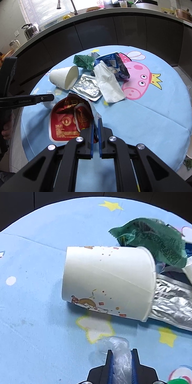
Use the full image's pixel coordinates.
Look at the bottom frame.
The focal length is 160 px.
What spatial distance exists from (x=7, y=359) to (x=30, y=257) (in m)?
0.128

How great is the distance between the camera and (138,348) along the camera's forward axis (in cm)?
14.4

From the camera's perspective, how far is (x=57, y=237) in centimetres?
22.7

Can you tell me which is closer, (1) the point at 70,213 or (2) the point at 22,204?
(1) the point at 70,213

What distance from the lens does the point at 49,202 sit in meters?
0.637

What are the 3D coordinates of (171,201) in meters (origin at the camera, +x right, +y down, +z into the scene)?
(0.484, -0.634, 0.930)

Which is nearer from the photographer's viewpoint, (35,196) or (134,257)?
(134,257)

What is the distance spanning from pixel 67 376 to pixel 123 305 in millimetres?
80

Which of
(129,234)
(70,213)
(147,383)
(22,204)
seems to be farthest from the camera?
(22,204)

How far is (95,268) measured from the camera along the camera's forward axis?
0.131 metres

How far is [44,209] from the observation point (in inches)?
10.91

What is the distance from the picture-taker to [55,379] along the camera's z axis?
0.118m

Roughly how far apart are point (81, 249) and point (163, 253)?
4.07 inches

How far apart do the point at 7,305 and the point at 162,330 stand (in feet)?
0.561

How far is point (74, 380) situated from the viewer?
12.0 cm

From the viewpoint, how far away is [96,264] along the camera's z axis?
132 millimetres

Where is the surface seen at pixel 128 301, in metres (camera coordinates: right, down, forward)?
(0.028, 0.012, 0.135)
